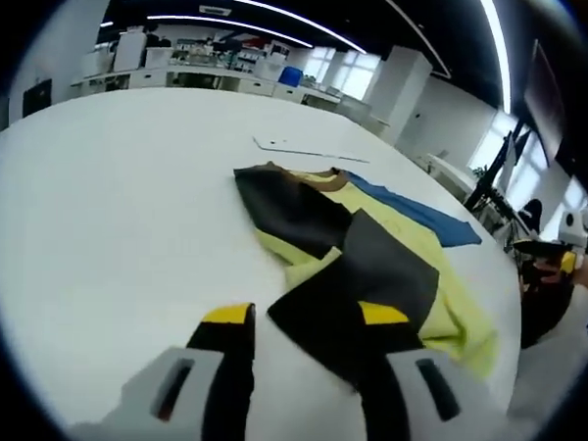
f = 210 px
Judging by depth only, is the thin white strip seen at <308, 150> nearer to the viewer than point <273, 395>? Nope
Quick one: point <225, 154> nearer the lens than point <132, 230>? Nope
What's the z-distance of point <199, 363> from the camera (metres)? 0.055m
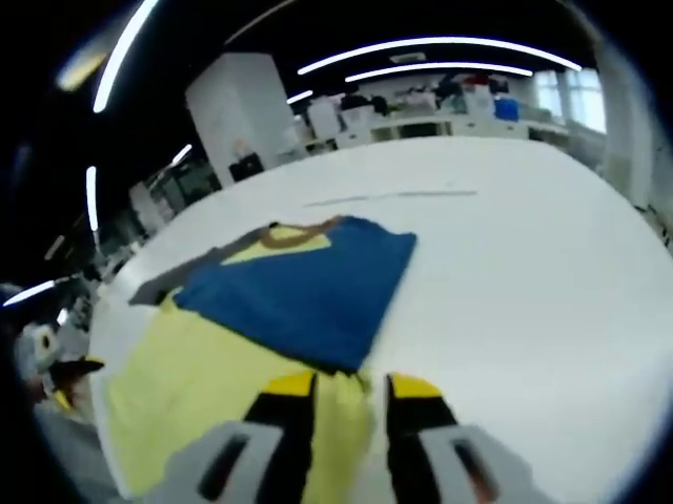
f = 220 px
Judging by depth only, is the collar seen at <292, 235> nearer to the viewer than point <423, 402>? Nope
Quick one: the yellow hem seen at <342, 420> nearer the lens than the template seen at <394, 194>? Yep
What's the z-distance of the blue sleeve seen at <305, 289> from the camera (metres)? 0.201m
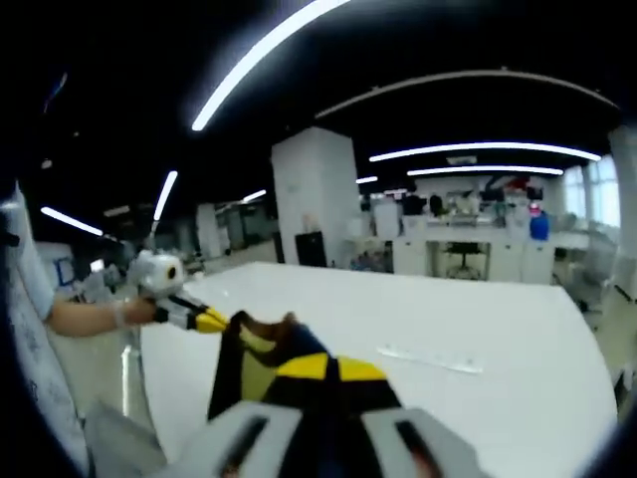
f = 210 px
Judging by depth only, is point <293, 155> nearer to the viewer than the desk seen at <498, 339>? Nope
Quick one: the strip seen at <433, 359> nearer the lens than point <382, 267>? Yep
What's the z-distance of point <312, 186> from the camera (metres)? 2.841m
